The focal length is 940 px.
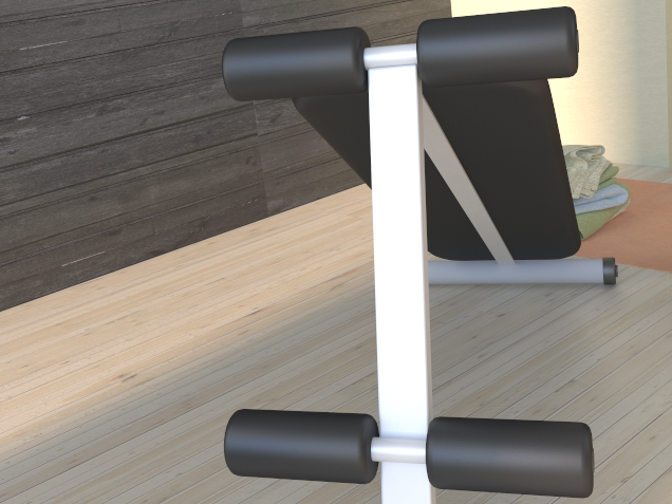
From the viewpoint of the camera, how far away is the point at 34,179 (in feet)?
8.37

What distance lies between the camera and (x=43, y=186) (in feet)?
8.44

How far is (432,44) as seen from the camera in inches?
43.1

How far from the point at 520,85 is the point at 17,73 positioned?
5.59ft

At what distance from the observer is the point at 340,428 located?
1134 millimetres

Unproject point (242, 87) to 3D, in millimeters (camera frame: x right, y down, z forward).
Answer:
(-119, -209, 1177)

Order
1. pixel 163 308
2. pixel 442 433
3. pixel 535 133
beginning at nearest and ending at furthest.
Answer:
pixel 442 433 < pixel 535 133 < pixel 163 308

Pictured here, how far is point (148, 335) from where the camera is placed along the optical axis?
7.44 ft

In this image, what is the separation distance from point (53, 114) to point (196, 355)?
2.91 feet

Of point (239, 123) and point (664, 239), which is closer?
point (664, 239)

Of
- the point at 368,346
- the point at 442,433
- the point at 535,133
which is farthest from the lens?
the point at 368,346

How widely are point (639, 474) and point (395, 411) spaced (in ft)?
1.80

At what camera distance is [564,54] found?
1059 millimetres

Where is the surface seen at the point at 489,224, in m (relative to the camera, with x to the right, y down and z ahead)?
(0.31, -0.06, 1.89)

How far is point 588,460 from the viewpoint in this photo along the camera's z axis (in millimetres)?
1047

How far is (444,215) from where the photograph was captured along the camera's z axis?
1.85m

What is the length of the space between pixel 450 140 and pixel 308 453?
1.74 ft

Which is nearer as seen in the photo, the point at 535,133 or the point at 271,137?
the point at 535,133

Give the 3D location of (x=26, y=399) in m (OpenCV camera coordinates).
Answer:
(-0.66, 0.31, 2.00)

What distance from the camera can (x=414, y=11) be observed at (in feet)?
11.5

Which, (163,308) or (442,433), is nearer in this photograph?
(442,433)

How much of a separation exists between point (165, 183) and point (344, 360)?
109 cm

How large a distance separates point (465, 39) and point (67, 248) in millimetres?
1835
